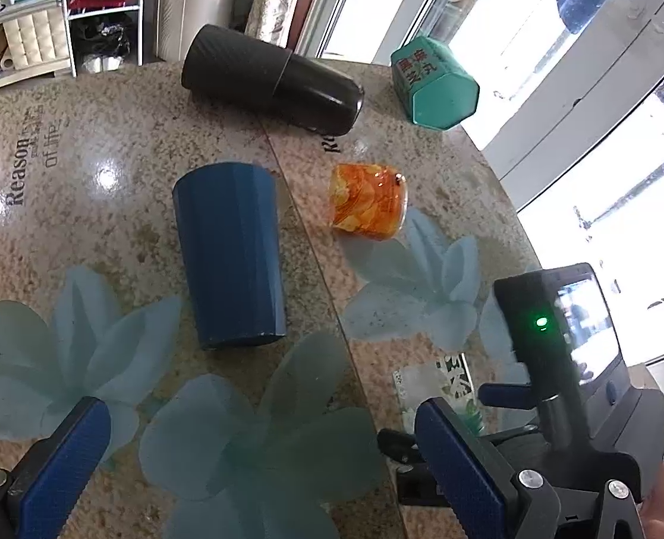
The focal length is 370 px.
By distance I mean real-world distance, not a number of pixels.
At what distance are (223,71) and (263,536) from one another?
1.297 ft

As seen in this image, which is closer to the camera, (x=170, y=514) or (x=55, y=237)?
(x=170, y=514)

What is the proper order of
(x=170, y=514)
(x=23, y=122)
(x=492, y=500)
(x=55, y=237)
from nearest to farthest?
(x=492, y=500), (x=170, y=514), (x=55, y=237), (x=23, y=122)

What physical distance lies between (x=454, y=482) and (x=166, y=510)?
204 mm

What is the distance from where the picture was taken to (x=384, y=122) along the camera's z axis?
1.442 feet

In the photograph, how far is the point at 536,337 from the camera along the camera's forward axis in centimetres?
14.3

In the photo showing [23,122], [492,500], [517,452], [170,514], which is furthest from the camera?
[23,122]

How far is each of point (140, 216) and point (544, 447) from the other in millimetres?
317

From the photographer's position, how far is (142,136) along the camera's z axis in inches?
12.00

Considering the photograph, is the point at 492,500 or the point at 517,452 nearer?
the point at 492,500

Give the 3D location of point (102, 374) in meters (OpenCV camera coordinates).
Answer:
(-0.158, 0.073, 0.210)

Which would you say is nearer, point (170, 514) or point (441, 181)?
point (170, 514)

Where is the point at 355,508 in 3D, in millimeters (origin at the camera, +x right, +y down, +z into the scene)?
(25, 180, 235)

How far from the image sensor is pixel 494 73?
2038 mm

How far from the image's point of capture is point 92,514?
0.164m

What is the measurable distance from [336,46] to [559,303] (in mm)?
1831

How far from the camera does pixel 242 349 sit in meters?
0.257

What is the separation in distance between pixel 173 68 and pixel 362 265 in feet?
1.052

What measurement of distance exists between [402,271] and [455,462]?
26.2 centimetres

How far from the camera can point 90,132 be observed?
28.6cm

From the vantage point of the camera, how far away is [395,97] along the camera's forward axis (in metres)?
0.481

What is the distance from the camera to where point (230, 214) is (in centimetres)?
22.3

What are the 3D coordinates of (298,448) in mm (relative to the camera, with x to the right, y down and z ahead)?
(-21, 129, 241)
